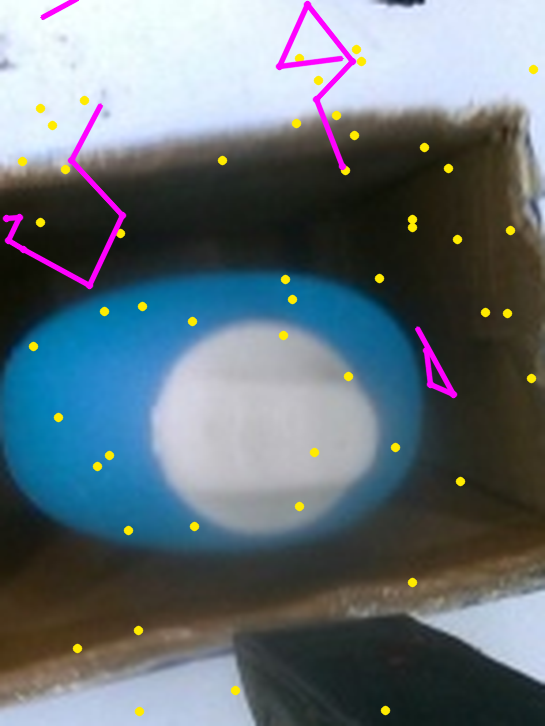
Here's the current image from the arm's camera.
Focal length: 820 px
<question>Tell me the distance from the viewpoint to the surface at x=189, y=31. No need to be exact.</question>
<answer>33 cm</answer>
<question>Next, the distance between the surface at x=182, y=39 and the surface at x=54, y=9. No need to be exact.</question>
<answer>5 cm</answer>
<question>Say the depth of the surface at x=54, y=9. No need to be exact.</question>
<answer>32 cm</answer>
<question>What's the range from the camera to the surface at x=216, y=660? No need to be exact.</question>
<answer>33 cm</answer>
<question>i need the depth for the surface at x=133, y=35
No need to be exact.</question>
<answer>32 cm</answer>
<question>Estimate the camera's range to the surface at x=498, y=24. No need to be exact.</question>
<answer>35 cm</answer>
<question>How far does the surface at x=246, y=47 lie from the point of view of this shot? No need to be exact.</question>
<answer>33 cm</answer>
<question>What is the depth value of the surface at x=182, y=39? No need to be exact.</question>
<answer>33 cm</answer>
